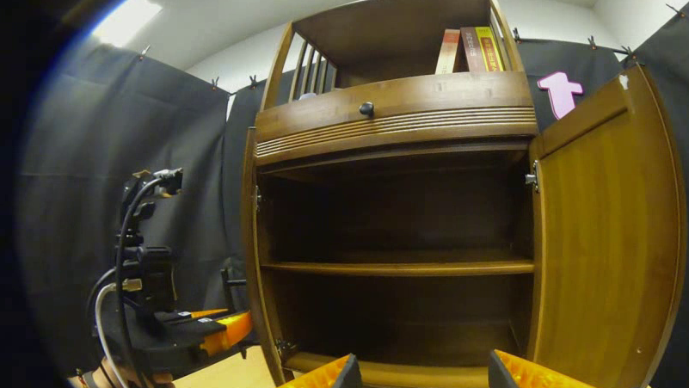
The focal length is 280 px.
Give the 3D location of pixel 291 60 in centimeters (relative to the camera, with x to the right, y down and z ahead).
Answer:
(-32.7, -80.0, 129.0)

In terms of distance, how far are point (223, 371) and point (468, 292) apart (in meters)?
0.845

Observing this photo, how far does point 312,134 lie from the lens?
0.532 meters

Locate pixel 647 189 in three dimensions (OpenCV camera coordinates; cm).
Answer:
(20.5, -1.5, 10.2)

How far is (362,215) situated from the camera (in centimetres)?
85.4

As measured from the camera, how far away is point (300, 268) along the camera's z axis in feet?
1.707

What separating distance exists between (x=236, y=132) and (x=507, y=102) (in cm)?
129.4

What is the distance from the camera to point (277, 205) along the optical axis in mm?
649

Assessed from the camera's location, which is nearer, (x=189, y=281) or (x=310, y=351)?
(x=310, y=351)

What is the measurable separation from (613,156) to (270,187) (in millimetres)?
625

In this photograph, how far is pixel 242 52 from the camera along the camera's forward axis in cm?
150.2

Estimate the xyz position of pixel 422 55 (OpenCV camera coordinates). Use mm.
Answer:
(247, -594, 874)

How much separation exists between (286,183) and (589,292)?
65.9 cm

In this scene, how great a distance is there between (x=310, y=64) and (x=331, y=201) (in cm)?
53.2

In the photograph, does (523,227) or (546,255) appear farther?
(523,227)

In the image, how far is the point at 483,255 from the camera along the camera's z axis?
0.499 metres

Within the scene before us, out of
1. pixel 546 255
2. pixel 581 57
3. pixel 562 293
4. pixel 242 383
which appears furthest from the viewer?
pixel 581 57

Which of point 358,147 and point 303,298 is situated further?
point 303,298

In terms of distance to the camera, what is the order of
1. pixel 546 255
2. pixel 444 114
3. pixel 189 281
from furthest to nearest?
pixel 189 281 → pixel 444 114 → pixel 546 255

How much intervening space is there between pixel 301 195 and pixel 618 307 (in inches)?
28.28

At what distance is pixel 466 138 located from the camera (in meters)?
0.408

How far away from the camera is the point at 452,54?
59.2 cm

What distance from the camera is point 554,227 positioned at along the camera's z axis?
0.282m
